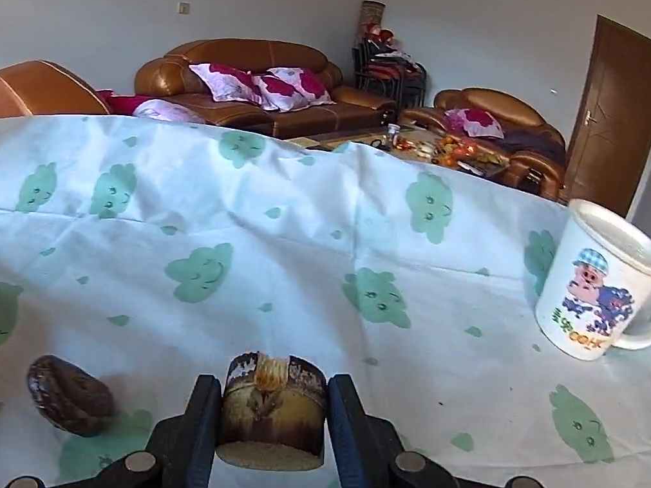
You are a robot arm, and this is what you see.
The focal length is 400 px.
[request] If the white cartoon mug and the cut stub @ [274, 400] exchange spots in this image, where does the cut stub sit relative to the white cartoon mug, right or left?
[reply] right
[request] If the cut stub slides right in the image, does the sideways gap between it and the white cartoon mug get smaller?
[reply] yes
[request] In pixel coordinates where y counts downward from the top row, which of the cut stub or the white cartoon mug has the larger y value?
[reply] the cut stub
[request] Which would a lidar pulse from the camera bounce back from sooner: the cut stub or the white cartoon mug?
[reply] the cut stub
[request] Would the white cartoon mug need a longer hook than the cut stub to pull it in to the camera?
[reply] yes
